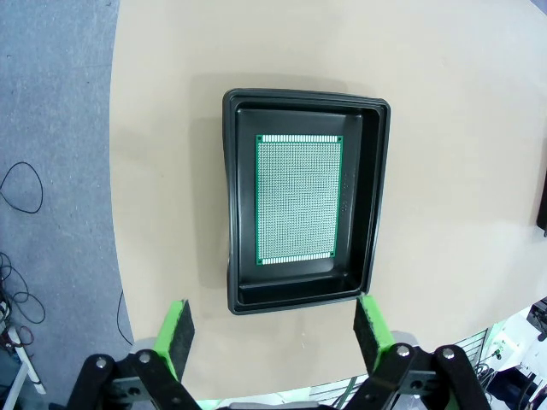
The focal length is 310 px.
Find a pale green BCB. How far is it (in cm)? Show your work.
Location: (298, 199)
Edges: (299, 135), (299, 260)
Size in pixels = 260 - 135 = 125 px
True size: about 11.7 cm
Depth = focal length * true size / size in pixels = 310 * 11.7 / 125 = 29.0 cm
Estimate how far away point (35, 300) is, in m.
1.064
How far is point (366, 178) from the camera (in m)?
0.266
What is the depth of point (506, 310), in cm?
45.8
